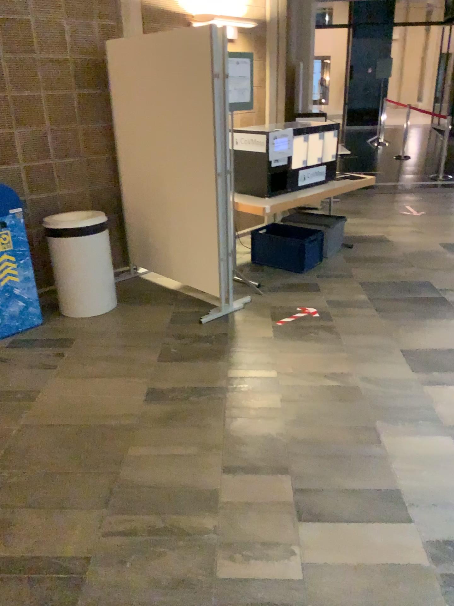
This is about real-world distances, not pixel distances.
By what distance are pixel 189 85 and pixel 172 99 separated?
21 cm

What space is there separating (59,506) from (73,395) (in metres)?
0.84

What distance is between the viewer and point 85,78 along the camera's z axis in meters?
3.98

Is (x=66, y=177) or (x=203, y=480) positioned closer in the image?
(x=203, y=480)

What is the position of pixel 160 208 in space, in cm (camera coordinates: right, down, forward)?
(-52, -70, 397)

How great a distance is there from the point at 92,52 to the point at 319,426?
333cm

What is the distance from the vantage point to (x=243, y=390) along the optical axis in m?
2.84

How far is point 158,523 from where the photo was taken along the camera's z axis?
77.4 inches

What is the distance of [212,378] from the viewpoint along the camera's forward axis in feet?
9.73

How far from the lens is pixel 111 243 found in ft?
14.9

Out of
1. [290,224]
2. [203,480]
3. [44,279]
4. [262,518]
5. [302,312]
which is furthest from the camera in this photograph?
[290,224]

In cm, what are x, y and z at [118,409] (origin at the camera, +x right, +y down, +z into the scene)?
(-58, 61, 269)

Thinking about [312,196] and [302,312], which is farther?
[312,196]

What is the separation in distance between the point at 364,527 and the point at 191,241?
2416mm

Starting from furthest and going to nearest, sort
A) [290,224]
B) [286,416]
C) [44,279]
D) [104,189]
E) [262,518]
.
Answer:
[290,224] → [104,189] → [44,279] → [286,416] → [262,518]

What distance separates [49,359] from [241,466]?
1577 millimetres

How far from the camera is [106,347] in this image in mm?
3355

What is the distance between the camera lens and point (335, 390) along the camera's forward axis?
110 inches

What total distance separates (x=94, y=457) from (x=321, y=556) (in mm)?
1110

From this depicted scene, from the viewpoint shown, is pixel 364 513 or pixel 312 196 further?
pixel 312 196

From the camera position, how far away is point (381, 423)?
8.23ft

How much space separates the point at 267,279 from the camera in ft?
14.5

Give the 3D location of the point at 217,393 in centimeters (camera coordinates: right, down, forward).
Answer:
(-5, 54, 283)
